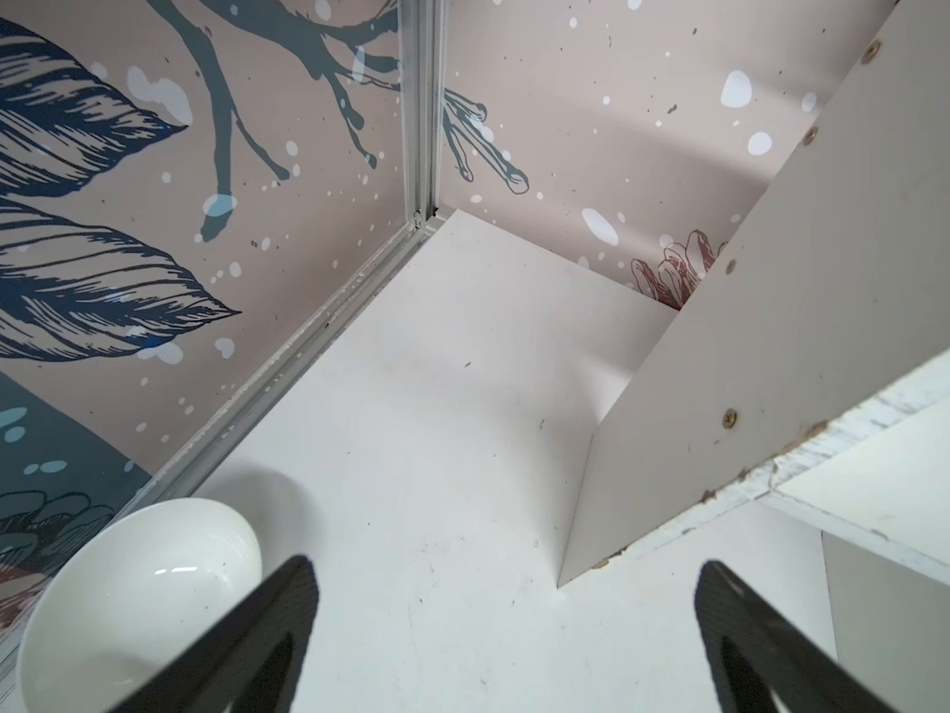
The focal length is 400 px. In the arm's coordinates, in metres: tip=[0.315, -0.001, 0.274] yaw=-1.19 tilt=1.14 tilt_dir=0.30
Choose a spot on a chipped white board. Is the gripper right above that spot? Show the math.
Chipped white board: at (902, 251)
Going straight down, the gripper lands at: (444, 649)
Offset right in the image: about 0.099 m
Offset up in the image: about 0.067 m
Image right, in the arm's axes = (cos(yaw), sin(yaw)) = (cos(-1.19), sin(-1.19)) = (0.372, -0.928)
Image up, in the arm's axes = (-sin(yaw), cos(yaw)) = (0.928, 0.372)
Move = offset right * image right + offset up * image up = 0.099 * (0.372, -0.928) + 0.067 * (0.928, 0.372) = (0.099, -0.067) m
Goal = tip + move = (0.315, -0.001) + (0.099, -0.067) = (0.414, -0.068) m
Distance to move = sqrt(0.099^2 + (-0.067)^2) = 0.120 m
Lined up (within 0.02 m)? 0.120 >= 0.02, so no
